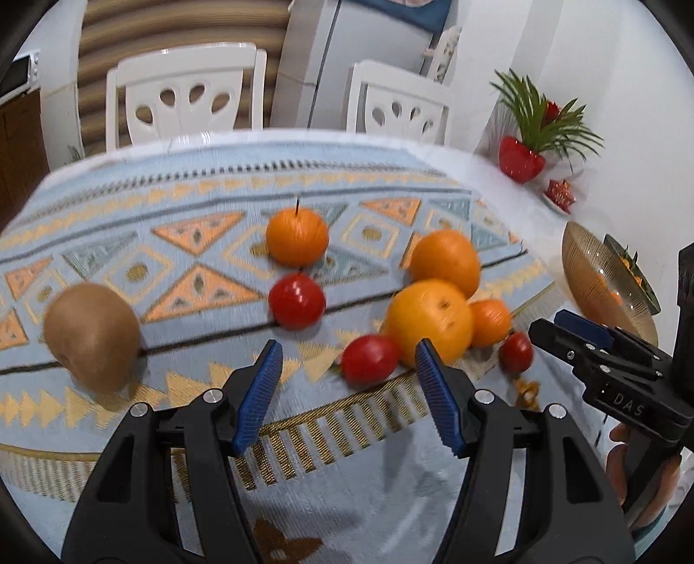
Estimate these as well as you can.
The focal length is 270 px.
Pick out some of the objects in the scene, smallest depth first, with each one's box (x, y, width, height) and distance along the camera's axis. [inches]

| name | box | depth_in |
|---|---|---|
| red cherry tomato | [341, 334, 58, 51] | 5.3 |
| orange fruit | [381, 279, 92, 89] | 5.5 |
| red cherry tomato | [268, 273, 58, 58] | 5.7 |
| orange fruit | [470, 299, 41, 49] | 6.4 |
| red cherry tomato | [499, 332, 35, 42] | 6.5 |
| orange fruit | [409, 229, 72, 69] | 6.9 |
| orange fruit | [265, 208, 64, 60] | 6.9 |
| small red ornament | [544, 179, 32, 34] | 22.0 |
| white wooden chair | [347, 60, 105, 84] | 22.4 |
| red plant pot | [499, 136, 47, 48] | 23.7 |

